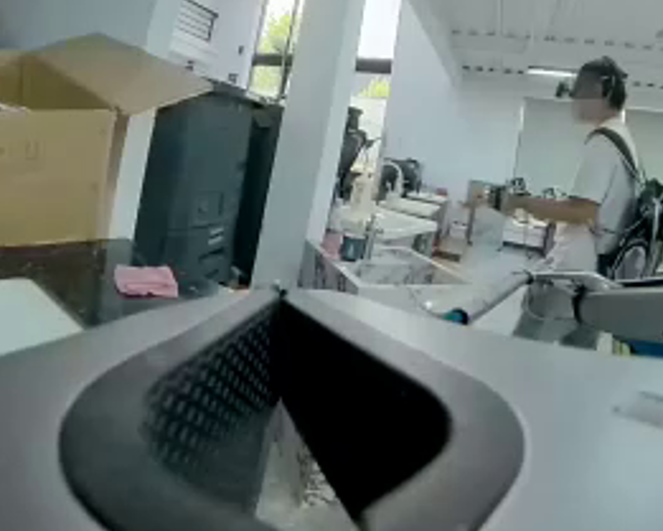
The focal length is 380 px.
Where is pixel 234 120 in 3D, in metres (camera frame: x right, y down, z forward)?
(-0.384, -0.563, 1.422)

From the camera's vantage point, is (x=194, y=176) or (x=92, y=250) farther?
(x=194, y=176)

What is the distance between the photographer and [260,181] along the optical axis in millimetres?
1908

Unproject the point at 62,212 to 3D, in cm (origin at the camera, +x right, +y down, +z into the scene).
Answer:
(-51.7, -6.9, 64.4)

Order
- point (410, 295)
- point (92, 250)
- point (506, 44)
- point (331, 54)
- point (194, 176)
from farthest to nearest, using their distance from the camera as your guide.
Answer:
point (506, 44), point (331, 54), point (194, 176), point (410, 295), point (92, 250)

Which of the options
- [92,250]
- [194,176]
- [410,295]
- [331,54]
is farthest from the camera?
[331,54]

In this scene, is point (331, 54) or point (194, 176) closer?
point (194, 176)

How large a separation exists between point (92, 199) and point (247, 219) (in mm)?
1207

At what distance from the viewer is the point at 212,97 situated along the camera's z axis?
1234mm

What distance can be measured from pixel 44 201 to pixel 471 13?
4.441m

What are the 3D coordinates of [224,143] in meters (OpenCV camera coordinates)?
(-0.415, -0.459, 1.408)

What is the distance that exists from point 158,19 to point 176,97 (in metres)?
0.381

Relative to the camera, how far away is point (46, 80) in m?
0.730

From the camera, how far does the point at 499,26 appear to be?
3734 mm

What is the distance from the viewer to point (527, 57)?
13.337ft

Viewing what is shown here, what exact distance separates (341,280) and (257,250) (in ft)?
2.606

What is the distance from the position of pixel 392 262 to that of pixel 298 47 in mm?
1036

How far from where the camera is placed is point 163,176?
1.222 meters

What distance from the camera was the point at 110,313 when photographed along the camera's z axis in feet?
1.788

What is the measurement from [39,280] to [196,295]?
0.870 ft

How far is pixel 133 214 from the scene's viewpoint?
1063mm

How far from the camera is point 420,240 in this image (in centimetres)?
247.8

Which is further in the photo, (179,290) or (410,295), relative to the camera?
(410,295)
